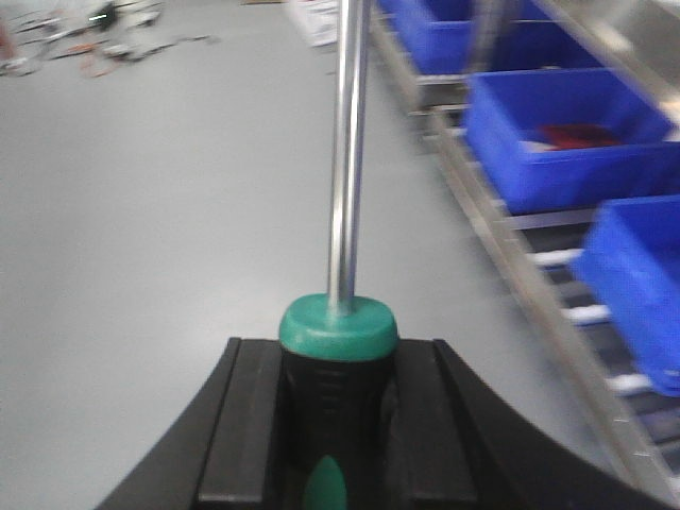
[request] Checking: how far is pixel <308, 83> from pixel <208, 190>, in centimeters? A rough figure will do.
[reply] approx. 75 centimeters
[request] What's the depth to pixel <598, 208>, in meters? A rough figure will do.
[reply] approx. 1.19 meters
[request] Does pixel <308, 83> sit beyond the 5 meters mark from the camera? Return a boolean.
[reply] false
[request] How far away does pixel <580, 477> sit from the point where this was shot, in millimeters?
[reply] approx. 72 millimeters
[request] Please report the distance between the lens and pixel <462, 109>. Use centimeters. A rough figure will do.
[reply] approx. 145 centimeters
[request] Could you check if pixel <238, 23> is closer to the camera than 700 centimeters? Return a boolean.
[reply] true
